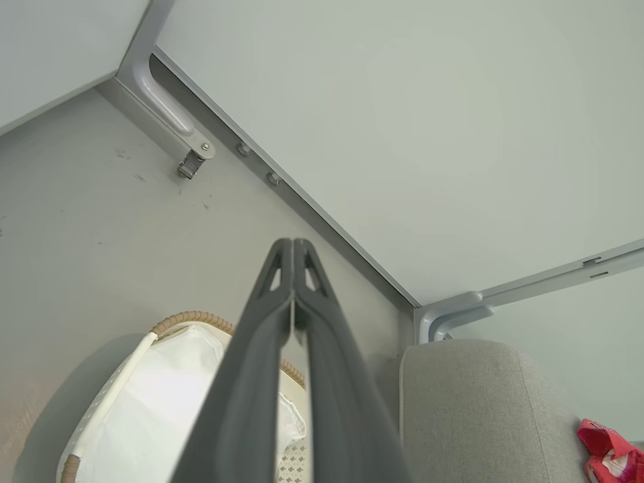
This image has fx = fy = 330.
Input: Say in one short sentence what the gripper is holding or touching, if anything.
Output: The gripper is not holding anything.
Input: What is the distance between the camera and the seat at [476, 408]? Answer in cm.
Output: approximately 55.8 centimetres
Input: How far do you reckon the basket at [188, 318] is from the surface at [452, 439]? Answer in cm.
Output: approximately 46.6 centimetres
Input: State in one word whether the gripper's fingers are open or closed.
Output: Closed
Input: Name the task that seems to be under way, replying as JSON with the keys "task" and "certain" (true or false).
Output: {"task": "possibly moving the red fabric item into the lined basket", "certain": false}
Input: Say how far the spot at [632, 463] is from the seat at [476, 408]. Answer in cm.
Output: approximately 21.8 centimetres
